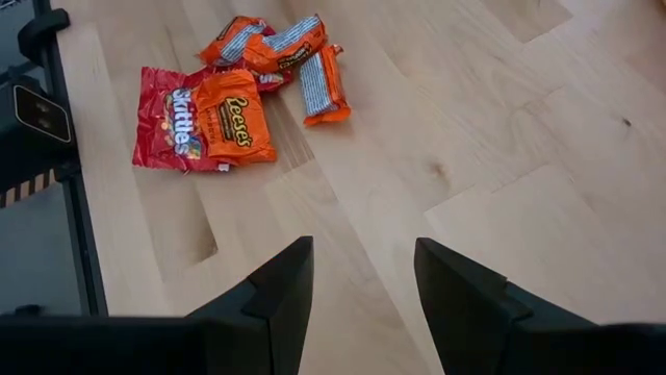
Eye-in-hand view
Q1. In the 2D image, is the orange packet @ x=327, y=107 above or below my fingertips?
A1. above

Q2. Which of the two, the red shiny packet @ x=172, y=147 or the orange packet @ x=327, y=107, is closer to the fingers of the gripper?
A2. the orange packet

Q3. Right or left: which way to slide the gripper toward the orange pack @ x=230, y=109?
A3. left

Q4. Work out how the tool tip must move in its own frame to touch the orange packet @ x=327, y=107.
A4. left by 1.8 centimeters, up by 2.5 centimeters, forward by 16.1 centimeters

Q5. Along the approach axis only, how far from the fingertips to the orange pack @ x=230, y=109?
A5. 16.7 centimeters

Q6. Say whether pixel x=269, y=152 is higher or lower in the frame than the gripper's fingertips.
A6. higher

